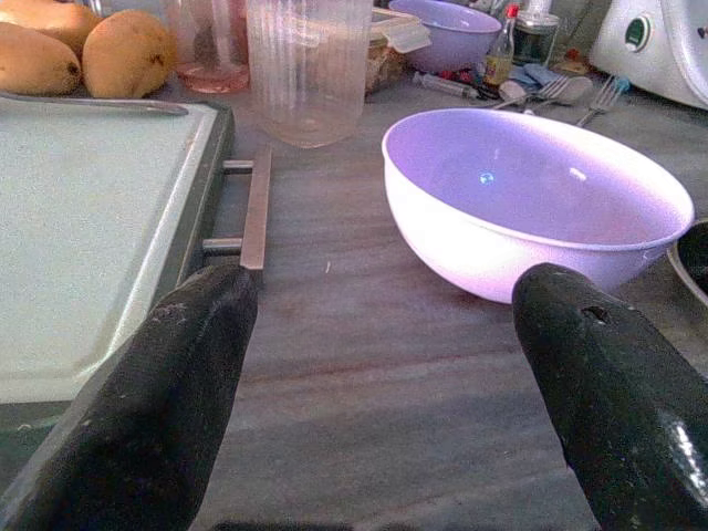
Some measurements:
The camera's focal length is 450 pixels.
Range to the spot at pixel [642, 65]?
0.528 m
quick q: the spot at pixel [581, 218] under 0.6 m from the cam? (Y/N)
Y
